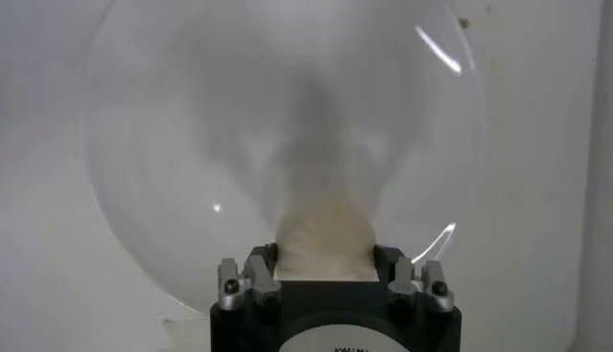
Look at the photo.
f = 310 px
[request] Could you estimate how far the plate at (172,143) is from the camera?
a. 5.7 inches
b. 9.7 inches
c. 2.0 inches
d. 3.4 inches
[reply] b
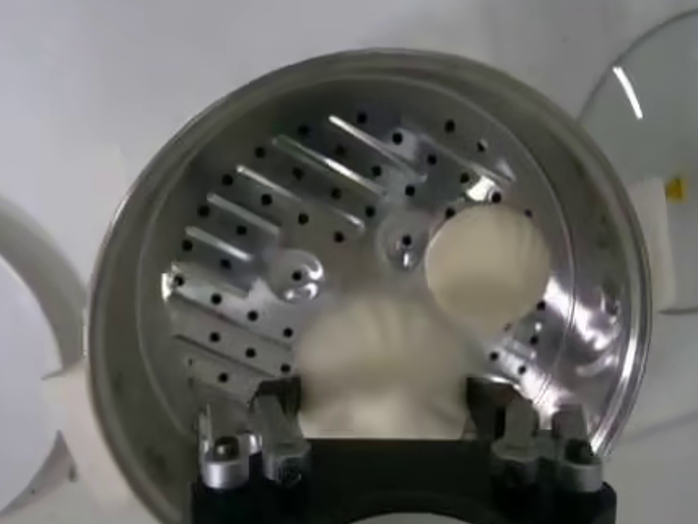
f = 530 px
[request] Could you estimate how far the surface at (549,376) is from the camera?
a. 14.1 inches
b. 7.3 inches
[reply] a
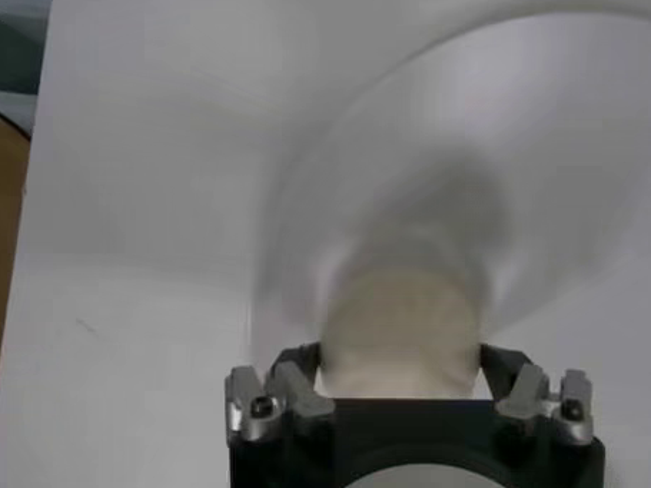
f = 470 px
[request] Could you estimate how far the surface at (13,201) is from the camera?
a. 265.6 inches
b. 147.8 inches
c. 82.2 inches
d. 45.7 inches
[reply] d
